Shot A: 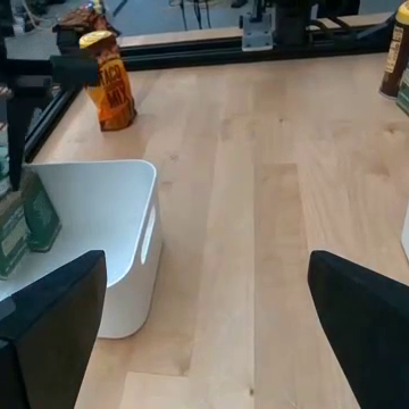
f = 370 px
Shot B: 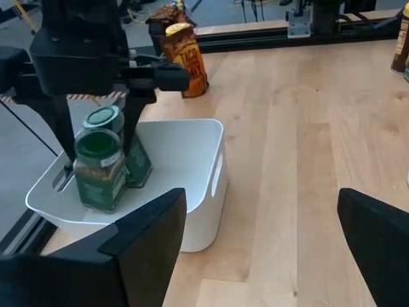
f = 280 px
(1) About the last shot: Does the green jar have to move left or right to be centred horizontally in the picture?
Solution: right
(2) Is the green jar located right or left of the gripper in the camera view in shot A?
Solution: left
